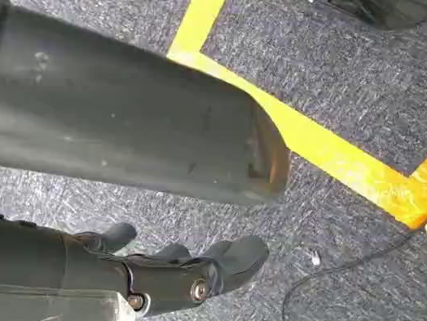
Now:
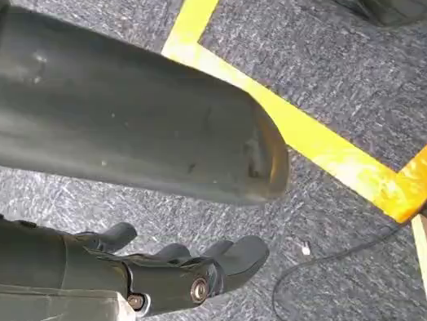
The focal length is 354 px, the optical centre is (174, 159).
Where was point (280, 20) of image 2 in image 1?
[283, 27]
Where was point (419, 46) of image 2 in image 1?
[424, 49]
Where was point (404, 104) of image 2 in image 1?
[412, 107]
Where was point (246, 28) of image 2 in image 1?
[249, 36]
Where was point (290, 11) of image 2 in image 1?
[292, 17]
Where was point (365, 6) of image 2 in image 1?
[368, 10]
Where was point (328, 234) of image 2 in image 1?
[339, 243]
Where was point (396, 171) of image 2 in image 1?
[406, 175]
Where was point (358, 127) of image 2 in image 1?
[366, 131]
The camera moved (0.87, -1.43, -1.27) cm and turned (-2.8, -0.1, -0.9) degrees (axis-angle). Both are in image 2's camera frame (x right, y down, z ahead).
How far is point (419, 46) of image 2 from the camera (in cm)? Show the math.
Match in image 1: (424, 49)
Lens distortion: too large to triangulate
Depth by eye ≈ 51.4 cm
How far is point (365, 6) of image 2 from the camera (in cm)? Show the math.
Match in image 1: (368, 10)
Lens distortion: small
With the camera's turn undone = (368, 10) rotated by (2.8, 0.1, 0.9) degrees = (376, -8)
Disparity in y = -8 − 6 = -14 px
Pixels from centre = -8 − 159 = -167 px
Depth = (focal length × move down − pixels from centre × move ahead) / disparity = (354 × (-1.43) − (-167) × (-1.27)) / (-14) = (-506.22 − 212.09) / (-14) = -718.31 / (-14) = 51.3 cm
